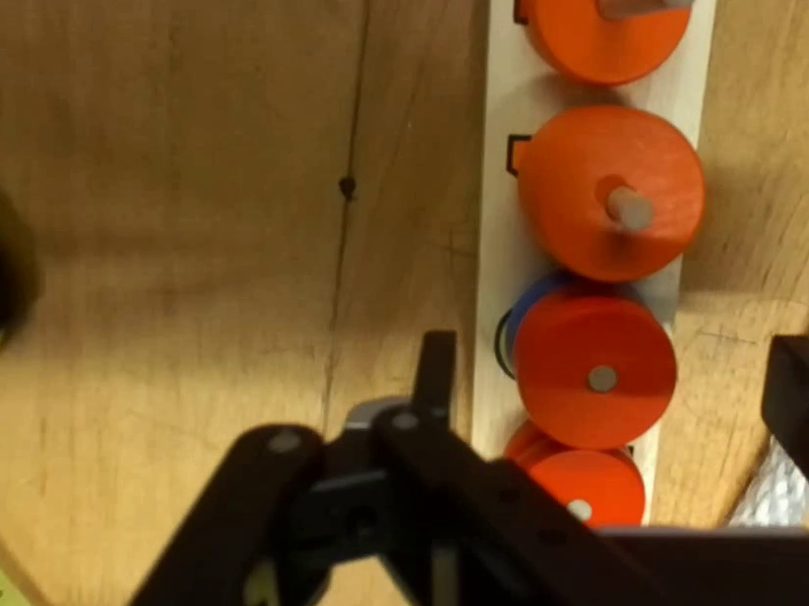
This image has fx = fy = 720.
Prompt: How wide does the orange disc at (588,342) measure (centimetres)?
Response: About 3.6 centimetres, judging by the image.

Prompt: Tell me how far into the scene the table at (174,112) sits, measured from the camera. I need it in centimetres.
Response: Maybe 17.7 centimetres.

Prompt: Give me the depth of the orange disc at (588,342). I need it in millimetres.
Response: It's roughly 159 millimetres from the lens.

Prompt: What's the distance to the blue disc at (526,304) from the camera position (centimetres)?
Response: Depth: 18.0 centimetres.

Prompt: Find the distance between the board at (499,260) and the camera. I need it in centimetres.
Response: It's roughly 18.7 centimetres from the lens.

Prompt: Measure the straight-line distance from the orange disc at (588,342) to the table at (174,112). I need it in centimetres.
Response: I'd say 11.5 centimetres.

